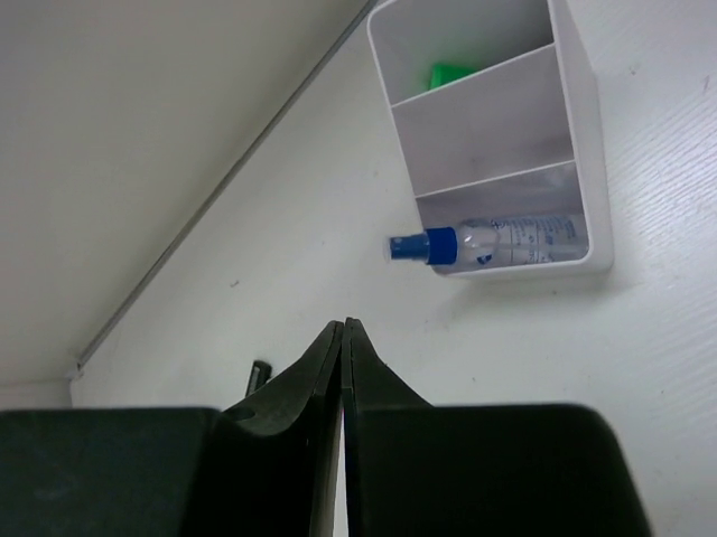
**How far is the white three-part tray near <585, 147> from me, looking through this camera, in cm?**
Approx. 22.9 centimeters.

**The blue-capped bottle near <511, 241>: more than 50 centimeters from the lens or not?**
No.

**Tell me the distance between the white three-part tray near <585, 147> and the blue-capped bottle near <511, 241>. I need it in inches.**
Approx. 2.5 inches.

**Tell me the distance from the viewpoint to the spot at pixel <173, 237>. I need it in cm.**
Approx. 63.5 centimeters.

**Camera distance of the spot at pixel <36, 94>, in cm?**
Approx. 39.2 centimeters.

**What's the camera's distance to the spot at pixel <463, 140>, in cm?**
Approx. 29.1 centimeters.

